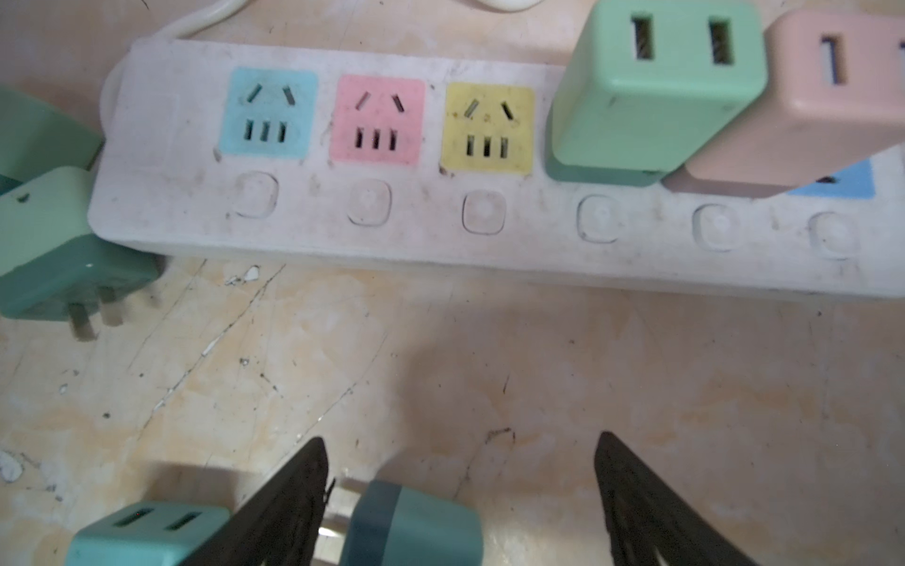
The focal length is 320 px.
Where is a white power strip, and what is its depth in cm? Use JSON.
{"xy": [184, 199], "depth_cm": 11.6}
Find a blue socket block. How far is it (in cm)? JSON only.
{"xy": [268, 114], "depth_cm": 12.1}
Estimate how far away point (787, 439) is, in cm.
13.1
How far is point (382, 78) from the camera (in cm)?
12.3
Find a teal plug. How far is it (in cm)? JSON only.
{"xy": [667, 65], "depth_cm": 7.2}
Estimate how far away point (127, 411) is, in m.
0.133
